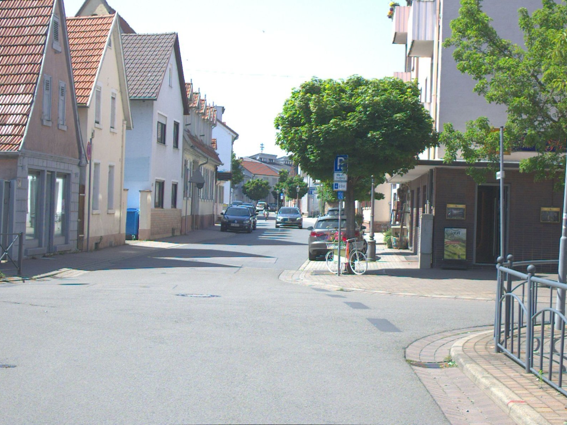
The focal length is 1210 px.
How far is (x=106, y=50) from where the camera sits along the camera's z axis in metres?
39.5

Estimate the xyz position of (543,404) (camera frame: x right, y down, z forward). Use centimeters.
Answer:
(207, 152, 971)

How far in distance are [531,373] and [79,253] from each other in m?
25.3

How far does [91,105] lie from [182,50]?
708 inches

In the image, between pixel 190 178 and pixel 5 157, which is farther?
pixel 190 178

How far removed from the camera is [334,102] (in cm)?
2988

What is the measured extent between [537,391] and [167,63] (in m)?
43.3

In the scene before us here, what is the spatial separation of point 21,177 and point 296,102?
7368 millimetres

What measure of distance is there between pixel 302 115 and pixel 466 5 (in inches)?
222

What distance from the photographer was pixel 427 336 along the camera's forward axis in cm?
1557

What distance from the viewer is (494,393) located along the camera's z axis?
10686 mm

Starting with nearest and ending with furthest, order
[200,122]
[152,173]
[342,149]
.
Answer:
[342,149] < [152,173] < [200,122]

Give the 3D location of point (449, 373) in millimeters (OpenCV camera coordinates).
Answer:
(1725, 1659, 12614)

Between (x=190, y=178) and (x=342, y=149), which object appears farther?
(x=190, y=178)

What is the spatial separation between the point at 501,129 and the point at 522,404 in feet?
61.4

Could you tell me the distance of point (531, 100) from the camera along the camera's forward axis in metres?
26.3

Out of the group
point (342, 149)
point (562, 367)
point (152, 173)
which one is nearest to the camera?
point (562, 367)

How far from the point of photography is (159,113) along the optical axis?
5036cm

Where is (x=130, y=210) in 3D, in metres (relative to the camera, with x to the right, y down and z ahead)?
(-5.50, -0.05, 43.64)

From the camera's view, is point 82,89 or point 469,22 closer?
point 469,22

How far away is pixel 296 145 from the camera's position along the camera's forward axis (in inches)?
1256

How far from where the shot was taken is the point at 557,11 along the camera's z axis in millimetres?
26455

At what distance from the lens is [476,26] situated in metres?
27.8
